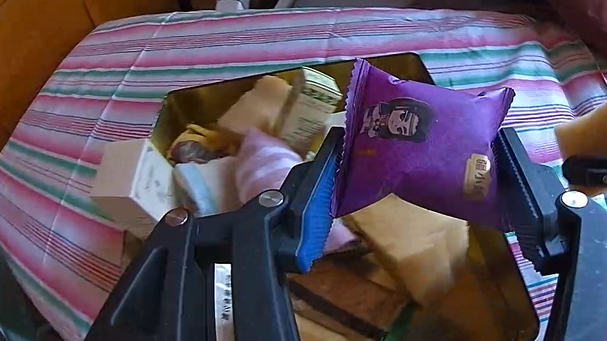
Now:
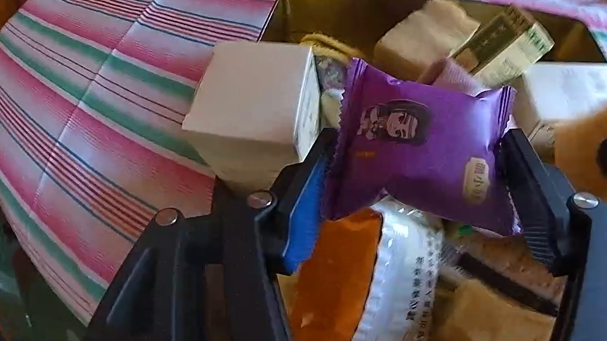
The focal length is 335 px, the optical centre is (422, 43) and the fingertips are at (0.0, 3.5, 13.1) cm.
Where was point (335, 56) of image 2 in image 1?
[196, 139]
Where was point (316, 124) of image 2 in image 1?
[168, 188]
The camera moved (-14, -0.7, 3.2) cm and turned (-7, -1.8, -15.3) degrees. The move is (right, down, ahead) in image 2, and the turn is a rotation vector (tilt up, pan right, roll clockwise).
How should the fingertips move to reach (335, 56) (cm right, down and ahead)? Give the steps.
Same point in image 1: (196, 139)
Lens distortion: too large to triangulate
Depth by eye: about 20.5 cm
Right of the camera: about -5.5 cm
Down from the camera: about 0.8 cm
From the fingertips = (right, down, depth) - fingertips = (-5.5, 0.8, 20.5) - (0.0, 3.5, 13.1) = (-5.5, -2.7, 7.4) cm
Between the fingers? no
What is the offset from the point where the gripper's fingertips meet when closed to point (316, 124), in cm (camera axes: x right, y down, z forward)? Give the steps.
Same point in image 1: (168, 188)
Lens distortion: too large to triangulate
Depth by eye: about 14.6 cm
Right of the camera: about -4.9 cm
Down from the camera: about 3.7 cm
From the fingertips = (right, down, depth) - fingertips = (-4.9, 3.7, 14.6) - (0.0, 3.5, 13.1) = (-4.9, 0.2, 1.5) cm
Between the fingers? maybe
